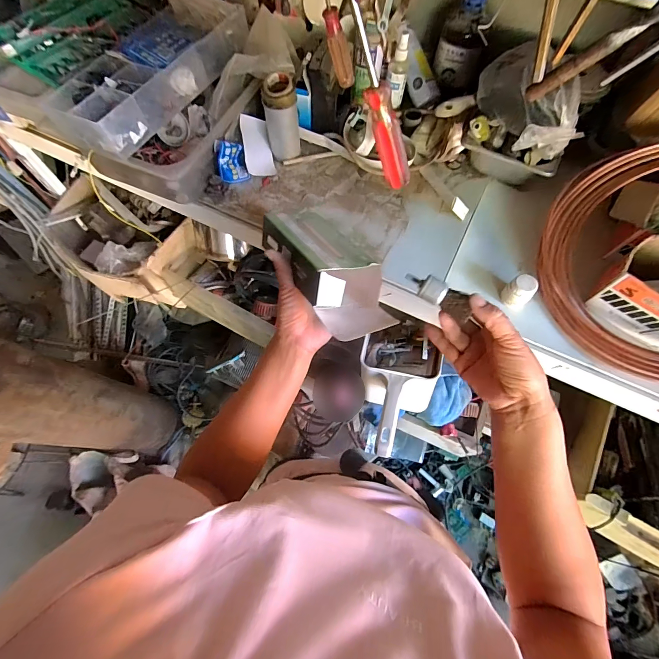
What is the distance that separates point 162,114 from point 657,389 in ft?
2.62

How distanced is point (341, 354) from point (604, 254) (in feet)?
1.55

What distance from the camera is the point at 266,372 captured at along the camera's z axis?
424mm

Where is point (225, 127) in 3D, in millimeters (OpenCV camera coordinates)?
(-173, -338, 579)

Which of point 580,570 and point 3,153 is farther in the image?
point 3,153

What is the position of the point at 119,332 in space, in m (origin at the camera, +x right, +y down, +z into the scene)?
(-0.885, 0.011, 1.463)

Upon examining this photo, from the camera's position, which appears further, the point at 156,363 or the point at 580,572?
the point at 156,363

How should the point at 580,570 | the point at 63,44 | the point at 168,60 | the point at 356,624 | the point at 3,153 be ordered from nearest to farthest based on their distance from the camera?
the point at 356,624, the point at 580,570, the point at 168,60, the point at 63,44, the point at 3,153

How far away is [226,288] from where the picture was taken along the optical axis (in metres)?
0.92

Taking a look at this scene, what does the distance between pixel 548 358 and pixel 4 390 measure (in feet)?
3.38

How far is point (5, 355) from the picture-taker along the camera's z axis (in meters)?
0.72

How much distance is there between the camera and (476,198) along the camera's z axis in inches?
23.72

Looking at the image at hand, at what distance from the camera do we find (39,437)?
0.85m

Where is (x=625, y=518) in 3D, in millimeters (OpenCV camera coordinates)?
(558, 357, 654)

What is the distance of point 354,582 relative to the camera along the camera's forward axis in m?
0.24

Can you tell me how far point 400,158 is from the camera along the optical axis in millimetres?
310

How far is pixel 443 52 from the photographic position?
0.64 m

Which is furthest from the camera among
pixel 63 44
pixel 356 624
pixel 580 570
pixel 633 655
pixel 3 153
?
pixel 633 655

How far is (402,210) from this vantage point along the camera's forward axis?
60.1 centimetres

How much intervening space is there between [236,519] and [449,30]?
80.6 centimetres

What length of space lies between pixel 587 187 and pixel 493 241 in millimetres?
147

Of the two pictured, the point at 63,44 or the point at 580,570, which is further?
the point at 63,44

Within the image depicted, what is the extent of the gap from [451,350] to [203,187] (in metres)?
0.49
